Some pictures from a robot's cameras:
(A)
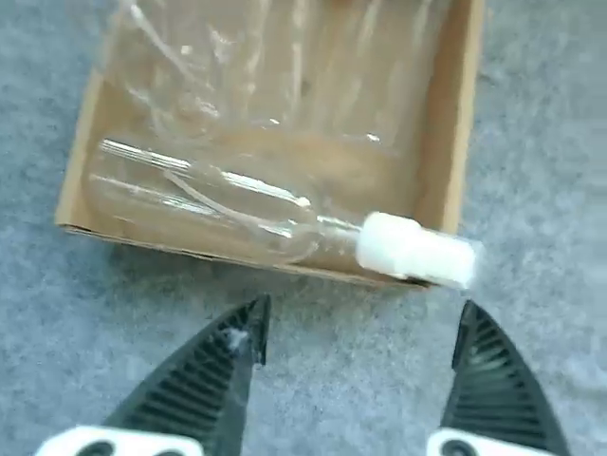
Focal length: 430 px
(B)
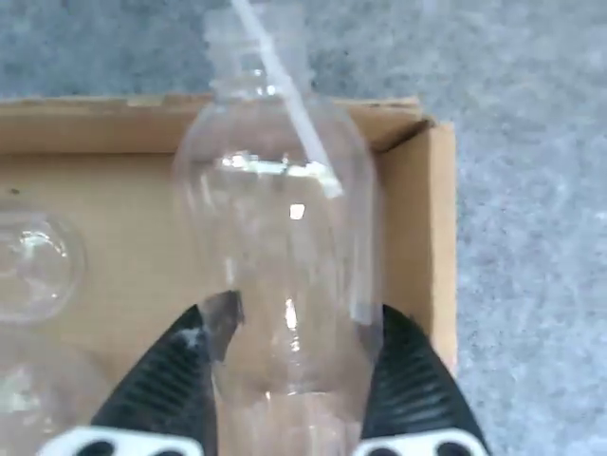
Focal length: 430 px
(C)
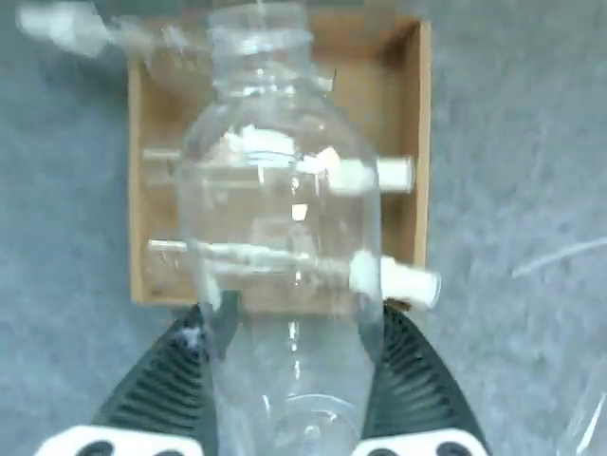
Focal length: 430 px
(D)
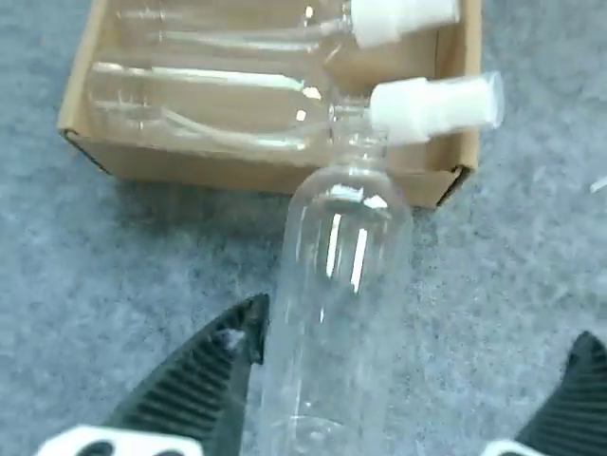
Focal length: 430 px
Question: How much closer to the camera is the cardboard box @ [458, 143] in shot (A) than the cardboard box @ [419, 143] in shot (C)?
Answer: 62 mm

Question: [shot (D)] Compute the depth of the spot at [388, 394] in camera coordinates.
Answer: Approx. 166 mm

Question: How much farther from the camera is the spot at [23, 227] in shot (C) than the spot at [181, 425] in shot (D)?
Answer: 194 mm

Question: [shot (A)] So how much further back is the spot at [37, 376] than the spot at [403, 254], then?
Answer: Approx. 42 mm

